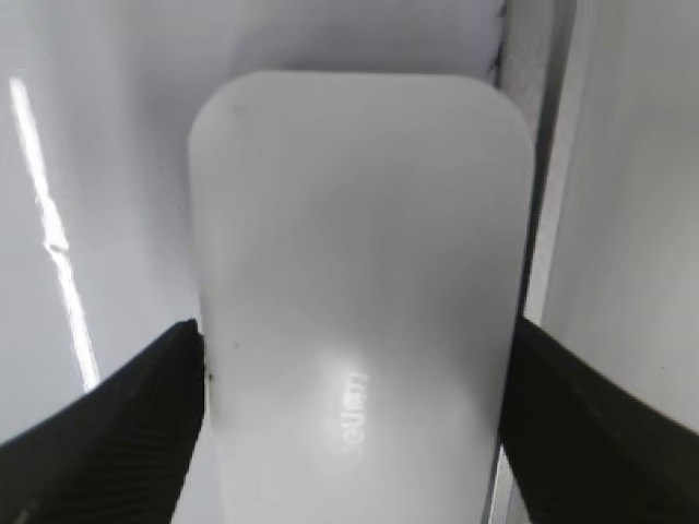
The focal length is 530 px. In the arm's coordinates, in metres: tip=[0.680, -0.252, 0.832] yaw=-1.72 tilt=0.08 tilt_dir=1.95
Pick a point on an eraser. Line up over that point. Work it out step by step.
Eraser: at (356, 340)
Going straight down, the gripper lands at: (346, 354)
Error right in the image: about 0.002 m
Error up in the image: about 0.012 m
Image right, in the arm's axes = (cos(yaw), sin(yaw)) = (cos(-1.72), sin(-1.72)) = (-0.149, -0.989)
Image up, in the arm's axes = (-sin(yaw), cos(yaw)) = (0.989, -0.149)
Move = error right * image right + error up * image up = 0.002 * (-0.149, -0.989) + 0.012 * (0.989, -0.149) = (0.012, -0.004) m
Target = tip + move = (0.680, -0.252) + (0.012, -0.004) = (0.692, -0.256) m
Length of the move = sqrt(0.012^2 + (-0.004)^2) = 0.013 m
Lined up before moving (within 0.02 m)? 0.013 < 0.02, so yes
